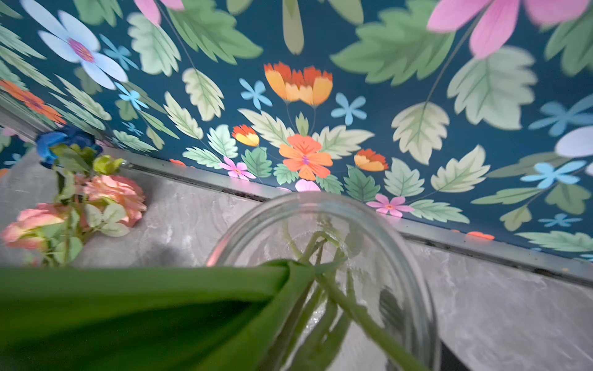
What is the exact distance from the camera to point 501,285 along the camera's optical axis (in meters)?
0.257

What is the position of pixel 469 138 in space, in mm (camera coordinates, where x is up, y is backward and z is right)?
(34, -178, 140)

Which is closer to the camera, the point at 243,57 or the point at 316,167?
the point at 243,57

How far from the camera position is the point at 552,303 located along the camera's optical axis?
245 mm

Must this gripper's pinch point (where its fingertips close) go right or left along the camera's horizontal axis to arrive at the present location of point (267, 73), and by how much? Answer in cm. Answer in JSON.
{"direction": "left", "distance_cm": 3.4}

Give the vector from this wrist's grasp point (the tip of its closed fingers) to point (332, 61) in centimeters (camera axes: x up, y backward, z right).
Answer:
(13.6, -6.4, 2.0)

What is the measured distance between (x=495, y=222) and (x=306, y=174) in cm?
24.2

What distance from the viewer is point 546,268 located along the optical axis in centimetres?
26.5

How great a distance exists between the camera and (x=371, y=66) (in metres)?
0.154

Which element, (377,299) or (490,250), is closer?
(377,299)

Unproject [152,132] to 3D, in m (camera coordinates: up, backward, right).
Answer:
(0.071, -0.322, -0.239)

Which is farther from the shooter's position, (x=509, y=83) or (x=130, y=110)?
(x=130, y=110)

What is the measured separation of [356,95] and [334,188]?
0.484 feet

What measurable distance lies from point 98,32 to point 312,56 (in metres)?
0.212

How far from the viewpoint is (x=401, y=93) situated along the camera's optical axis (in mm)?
164

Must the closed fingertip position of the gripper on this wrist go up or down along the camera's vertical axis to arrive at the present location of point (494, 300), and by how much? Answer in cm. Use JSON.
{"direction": "down", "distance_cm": 8.4}

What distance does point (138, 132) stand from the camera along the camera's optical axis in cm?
33.3

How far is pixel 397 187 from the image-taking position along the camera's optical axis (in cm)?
25.8

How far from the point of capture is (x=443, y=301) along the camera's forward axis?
0.823 ft

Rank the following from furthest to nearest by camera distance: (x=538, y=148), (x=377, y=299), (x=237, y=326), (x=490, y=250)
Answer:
(x=490, y=250) > (x=538, y=148) > (x=377, y=299) > (x=237, y=326)

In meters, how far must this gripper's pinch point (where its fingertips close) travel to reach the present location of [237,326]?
0.040

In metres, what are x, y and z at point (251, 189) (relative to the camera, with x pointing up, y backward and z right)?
(-0.013, -0.345, -0.090)

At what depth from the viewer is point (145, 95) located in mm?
257

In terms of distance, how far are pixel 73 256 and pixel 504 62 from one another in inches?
17.88

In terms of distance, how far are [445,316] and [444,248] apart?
7.8 cm

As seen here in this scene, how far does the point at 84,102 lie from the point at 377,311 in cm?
45.4

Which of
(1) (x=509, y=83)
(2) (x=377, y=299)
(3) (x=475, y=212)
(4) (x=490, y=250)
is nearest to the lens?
(2) (x=377, y=299)
